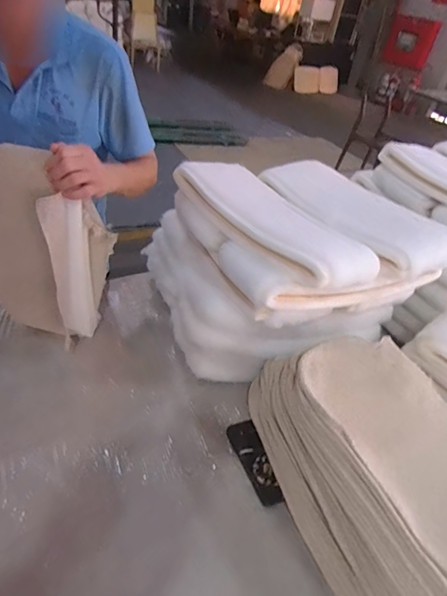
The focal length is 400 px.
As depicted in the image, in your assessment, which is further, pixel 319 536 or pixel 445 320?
pixel 445 320

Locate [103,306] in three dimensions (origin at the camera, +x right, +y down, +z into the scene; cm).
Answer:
(-32.3, 2.2, 106.7)

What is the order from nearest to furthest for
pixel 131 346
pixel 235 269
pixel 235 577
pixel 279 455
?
pixel 235 577 → pixel 279 455 → pixel 235 269 → pixel 131 346

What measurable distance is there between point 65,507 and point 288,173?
852 millimetres

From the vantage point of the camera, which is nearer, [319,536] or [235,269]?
[319,536]

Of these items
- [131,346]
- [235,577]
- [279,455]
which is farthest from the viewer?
[131,346]

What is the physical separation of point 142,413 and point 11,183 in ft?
1.67

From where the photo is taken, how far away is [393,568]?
0.55m

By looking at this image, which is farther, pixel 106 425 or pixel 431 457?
pixel 106 425

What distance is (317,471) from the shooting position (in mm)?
653

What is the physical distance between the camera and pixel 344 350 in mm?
770

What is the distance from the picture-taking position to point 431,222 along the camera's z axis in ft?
2.91

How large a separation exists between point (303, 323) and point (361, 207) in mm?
301

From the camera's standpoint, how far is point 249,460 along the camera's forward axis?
2.591ft

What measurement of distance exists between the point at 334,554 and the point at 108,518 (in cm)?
36.1

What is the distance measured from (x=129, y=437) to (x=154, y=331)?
0.997 feet

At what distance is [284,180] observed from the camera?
3.271ft

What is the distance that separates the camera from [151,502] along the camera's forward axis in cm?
70.5

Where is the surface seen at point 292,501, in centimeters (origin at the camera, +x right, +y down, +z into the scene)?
(11.5, 34.4, 70.2)

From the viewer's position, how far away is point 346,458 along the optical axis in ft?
2.02

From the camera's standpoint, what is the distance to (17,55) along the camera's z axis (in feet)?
2.63

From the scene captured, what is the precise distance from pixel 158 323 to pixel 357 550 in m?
0.65

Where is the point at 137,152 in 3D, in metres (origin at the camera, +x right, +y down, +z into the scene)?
(-0.200, -0.335, 0.916)
